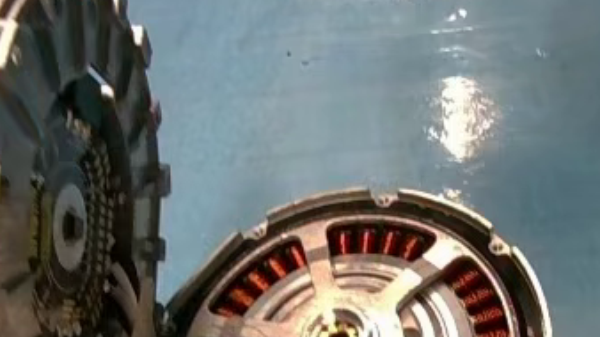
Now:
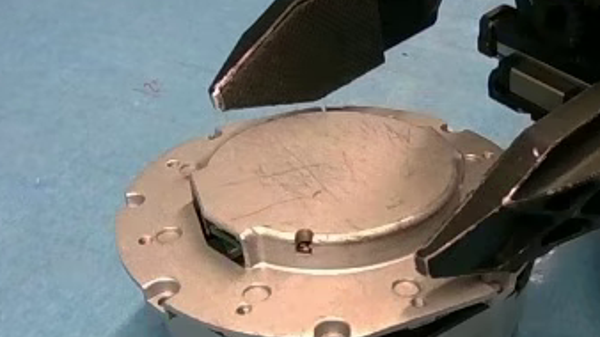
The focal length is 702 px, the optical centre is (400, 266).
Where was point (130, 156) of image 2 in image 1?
hidden
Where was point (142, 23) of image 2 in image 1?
hidden
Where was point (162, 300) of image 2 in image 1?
out of view
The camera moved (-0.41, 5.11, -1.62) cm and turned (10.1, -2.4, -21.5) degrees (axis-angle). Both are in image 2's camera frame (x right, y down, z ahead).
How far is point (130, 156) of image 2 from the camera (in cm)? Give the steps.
In image 1: hidden, so can't triangulate
Estimated depth ~ 21.9 cm
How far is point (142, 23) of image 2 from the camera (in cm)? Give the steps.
In image 1: hidden, so can't triangulate
Estimated depth ~ 28.1 cm
